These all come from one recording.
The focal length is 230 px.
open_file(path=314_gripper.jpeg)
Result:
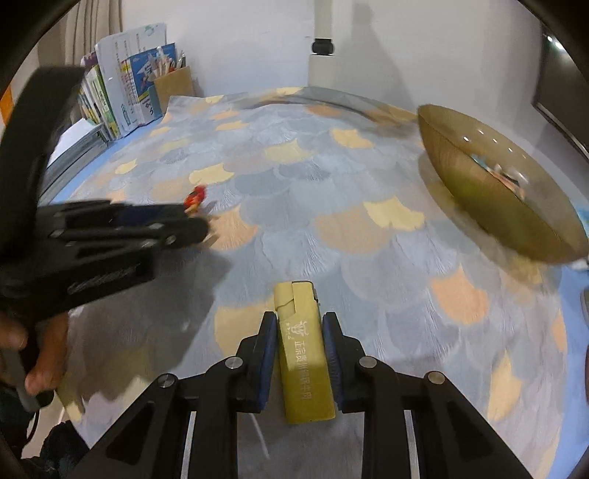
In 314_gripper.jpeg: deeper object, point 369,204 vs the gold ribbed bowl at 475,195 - point 369,204
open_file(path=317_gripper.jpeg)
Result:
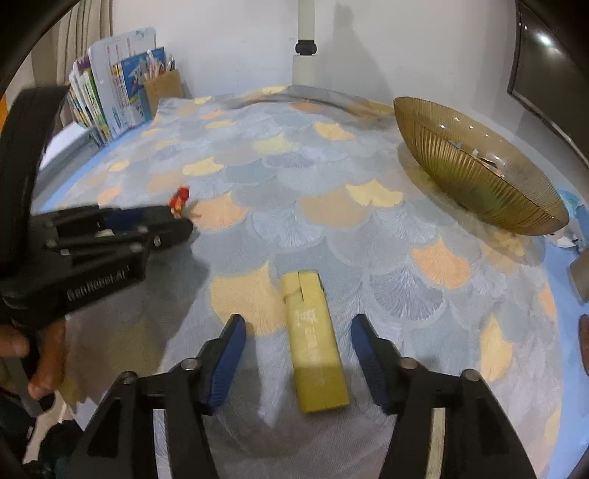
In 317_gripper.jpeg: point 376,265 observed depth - 0.152 m
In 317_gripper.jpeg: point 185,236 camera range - 0.158 m
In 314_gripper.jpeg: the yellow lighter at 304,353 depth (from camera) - 0.108 m
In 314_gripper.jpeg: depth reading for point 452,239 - 0.166 m
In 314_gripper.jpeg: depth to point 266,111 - 0.312 m
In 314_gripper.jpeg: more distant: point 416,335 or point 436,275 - point 436,275
